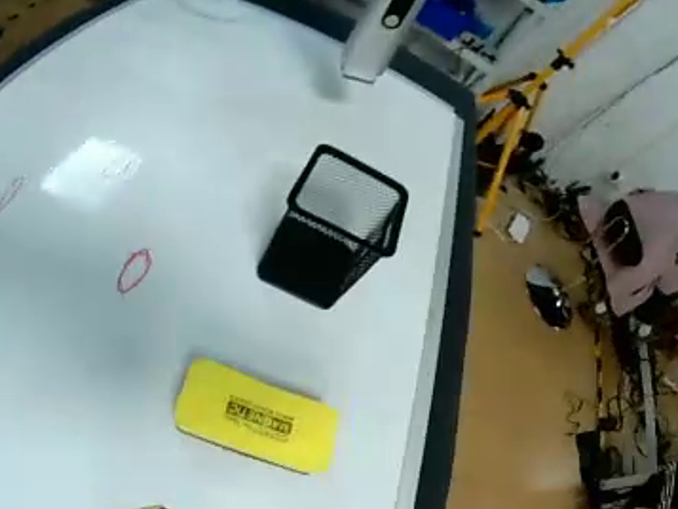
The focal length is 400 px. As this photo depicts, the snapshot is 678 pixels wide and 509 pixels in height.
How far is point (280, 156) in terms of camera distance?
413 millimetres

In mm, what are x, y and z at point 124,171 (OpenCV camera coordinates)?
(-197, -85, 328)

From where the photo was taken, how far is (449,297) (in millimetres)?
413

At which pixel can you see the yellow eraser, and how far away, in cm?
[255, 418], 23.9 cm

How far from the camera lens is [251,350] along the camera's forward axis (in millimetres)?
291

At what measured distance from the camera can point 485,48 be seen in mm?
1764

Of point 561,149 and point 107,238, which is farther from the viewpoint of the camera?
point 561,149

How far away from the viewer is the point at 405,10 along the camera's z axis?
34.7cm

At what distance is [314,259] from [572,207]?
101.90 inches

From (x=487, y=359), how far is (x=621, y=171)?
6.576ft

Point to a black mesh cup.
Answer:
(333, 226)

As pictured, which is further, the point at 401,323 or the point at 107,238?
the point at 401,323

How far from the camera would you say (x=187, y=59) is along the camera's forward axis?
44.6 cm

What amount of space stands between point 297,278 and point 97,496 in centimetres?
23.0

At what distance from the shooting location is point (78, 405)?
0.713 ft

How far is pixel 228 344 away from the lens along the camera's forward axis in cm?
28.7

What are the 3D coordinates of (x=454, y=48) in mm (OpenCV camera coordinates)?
(476, -973, 1618)

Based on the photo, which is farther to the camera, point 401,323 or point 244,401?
point 401,323

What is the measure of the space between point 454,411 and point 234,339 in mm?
211
